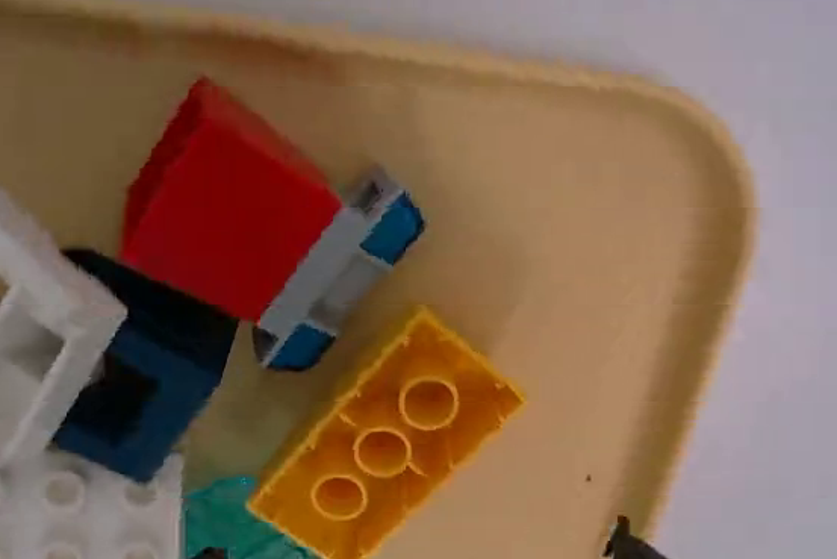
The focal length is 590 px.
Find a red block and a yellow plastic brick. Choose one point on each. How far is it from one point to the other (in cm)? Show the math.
Red block: pixel (229, 205), depth: about 11.2 cm
Yellow plastic brick: pixel (421, 405), depth: about 13.4 cm
Gap across the image: about 5.4 cm
Depth gap = 13.4 - 11.2 = 2.2 cm
Total distance = sqrt(gap across the image^2 + depth gap^2) = sqrt(5.4^2 + 2.2^2) = 5.8 cm
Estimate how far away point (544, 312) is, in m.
0.148
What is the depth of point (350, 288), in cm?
13.3
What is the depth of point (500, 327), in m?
0.149
